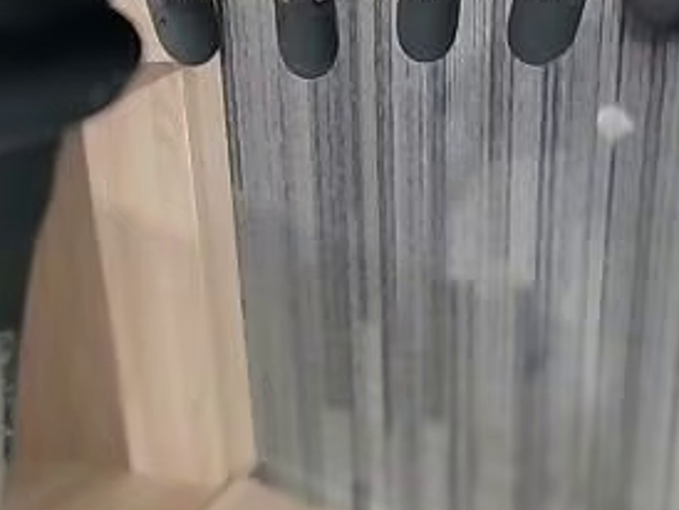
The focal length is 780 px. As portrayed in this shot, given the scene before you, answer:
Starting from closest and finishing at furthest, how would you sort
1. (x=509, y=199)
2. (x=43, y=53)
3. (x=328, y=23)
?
(x=43, y=53) → (x=328, y=23) → (x=509, y=199)

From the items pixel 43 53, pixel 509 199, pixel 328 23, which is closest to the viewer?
pixel 43 53

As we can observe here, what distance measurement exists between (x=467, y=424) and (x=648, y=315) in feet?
0.57

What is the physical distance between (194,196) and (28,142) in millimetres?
555

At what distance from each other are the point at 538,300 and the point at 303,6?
507 millimetres

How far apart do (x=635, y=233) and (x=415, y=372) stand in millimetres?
209

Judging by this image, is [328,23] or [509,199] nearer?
[328,23]

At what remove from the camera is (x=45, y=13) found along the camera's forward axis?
5.8cm

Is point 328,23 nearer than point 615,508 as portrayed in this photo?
Yes

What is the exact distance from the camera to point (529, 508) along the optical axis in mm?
694

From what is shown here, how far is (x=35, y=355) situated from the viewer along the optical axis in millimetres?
669

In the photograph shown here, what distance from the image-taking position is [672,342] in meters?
0.62

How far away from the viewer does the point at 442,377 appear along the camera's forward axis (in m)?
0.68

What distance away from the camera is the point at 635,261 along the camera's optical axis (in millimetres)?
610

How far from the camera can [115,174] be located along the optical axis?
0.61m

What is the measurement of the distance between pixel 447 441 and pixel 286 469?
15.5 centimetres

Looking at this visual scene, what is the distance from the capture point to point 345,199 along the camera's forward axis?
651 millimetres

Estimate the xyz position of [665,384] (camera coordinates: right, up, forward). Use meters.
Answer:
(0.250, -0.100, 0.633)

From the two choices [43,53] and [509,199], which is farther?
[509,199]

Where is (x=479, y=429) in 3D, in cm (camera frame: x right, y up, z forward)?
(11.8, -14.9, 68.5)

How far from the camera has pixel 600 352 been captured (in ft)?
2.10

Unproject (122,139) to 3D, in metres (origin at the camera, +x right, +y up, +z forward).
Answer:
(-0.172, 0.092, 0.604)

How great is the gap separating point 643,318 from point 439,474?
0.723ft
